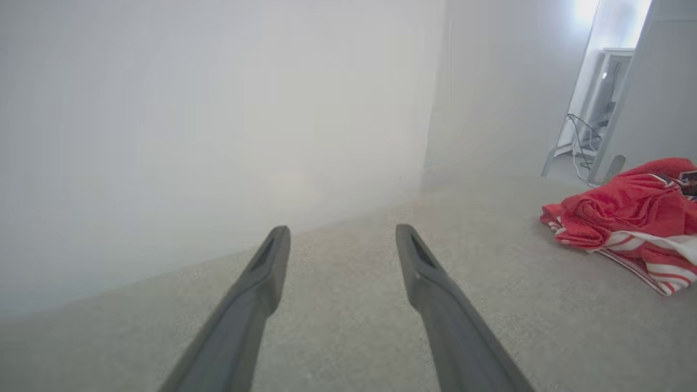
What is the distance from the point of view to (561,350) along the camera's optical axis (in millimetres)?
188

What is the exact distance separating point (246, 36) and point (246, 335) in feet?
1.45

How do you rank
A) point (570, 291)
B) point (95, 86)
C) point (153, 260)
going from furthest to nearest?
point (153, 260) → point (95, 86) → point (570, 291)

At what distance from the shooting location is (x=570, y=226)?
0.31 m

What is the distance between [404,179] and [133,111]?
0.57m

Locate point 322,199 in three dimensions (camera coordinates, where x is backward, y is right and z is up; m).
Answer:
(-0.579, -0.056, -0.028)

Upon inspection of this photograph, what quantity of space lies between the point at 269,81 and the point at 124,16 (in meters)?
0.20

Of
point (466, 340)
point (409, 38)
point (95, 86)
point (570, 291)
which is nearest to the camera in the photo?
point (466, 340)

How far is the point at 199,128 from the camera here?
406 mm

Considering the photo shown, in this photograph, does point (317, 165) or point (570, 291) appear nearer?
point (570, 291)

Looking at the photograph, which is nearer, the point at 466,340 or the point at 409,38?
the point at 466,340

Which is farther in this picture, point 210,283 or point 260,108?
point 260,108

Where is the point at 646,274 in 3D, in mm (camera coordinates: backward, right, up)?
(-264, 313, -92)

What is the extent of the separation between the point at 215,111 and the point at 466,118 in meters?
0.65

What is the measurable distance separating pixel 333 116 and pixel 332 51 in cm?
11.5

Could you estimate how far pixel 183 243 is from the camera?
0.45 metres

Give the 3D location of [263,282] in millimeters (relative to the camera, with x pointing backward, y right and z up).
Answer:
(-79, -25, -28)

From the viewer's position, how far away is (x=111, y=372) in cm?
17.3

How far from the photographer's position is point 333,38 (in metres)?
0.47

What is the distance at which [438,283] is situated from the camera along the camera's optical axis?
0.247ft

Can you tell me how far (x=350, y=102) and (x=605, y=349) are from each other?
489 millimetres

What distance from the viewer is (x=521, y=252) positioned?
296 mm

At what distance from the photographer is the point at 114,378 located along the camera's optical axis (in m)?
0.17
